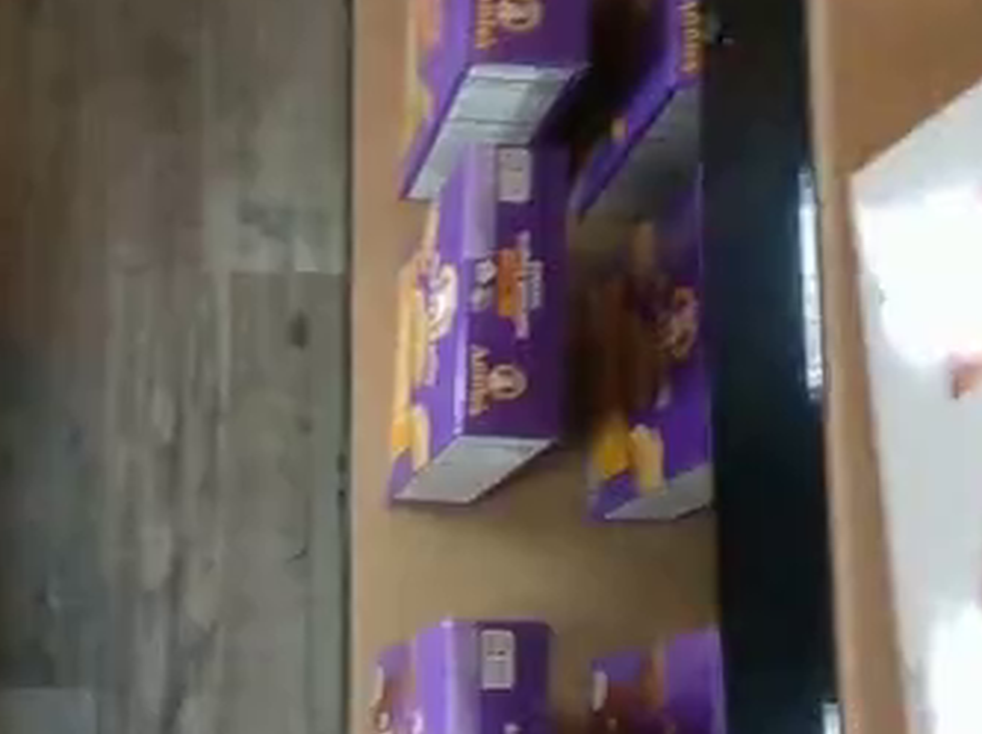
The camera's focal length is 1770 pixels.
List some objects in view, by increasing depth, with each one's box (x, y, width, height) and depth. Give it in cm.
purple snack box: [389, 147, 180, 357], 80.1 cm
purple snack box: [587, 183, 127, 339], 88.3 cm

